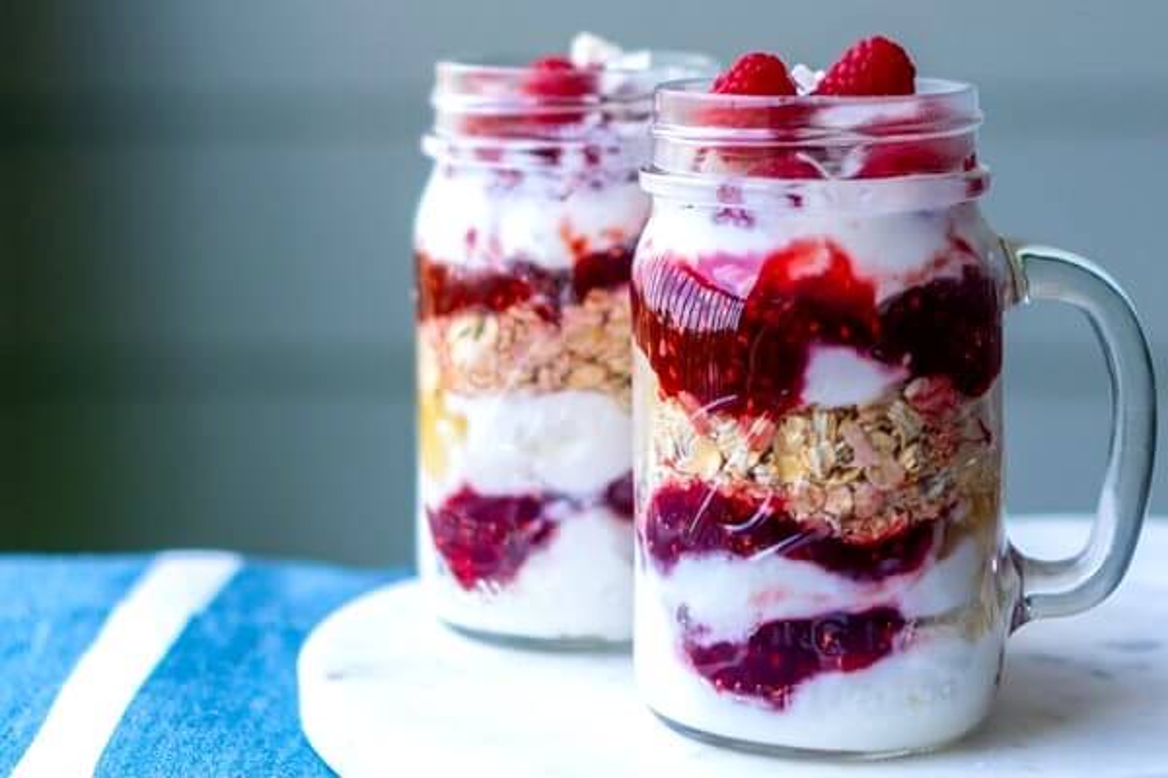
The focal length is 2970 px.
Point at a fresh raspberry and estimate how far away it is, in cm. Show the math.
Location: (871, 70)
Opposite edges: (820, 82), (912, 63)
Span in the image = √((912 − 820)² + (82 − 63)²) = 94 px
Actual span ≈ 1.8 cm
Distance = focal length × actual span / span in the image = 2970 × 1.8 / 94 = 56.9 cm
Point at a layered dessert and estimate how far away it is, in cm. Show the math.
Location: (820, 436)
Opposite edges: (803, 69), (820, 745)
Span in the image = √((820 − 803)² + (745 − 69)²) = 676 px
Actual span ≈ 13.3 cm
Distance = focal length × actual span / span in the image = 2970 × 13.3 / 676 = 58.4 cm
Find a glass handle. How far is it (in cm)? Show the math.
Location: (1126, 436)
Opposite edges: (1095, 265), (1095, 603)
Span in the image = 603 − 265 = 338 px
Actual span ≈ 7.0 cm
Distance = focal length × actual span / span in the image = 2970 × 7.0 / 338 = 61.5 cm
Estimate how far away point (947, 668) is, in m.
0.592
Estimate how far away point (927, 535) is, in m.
0.585
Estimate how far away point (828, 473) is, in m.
0.576
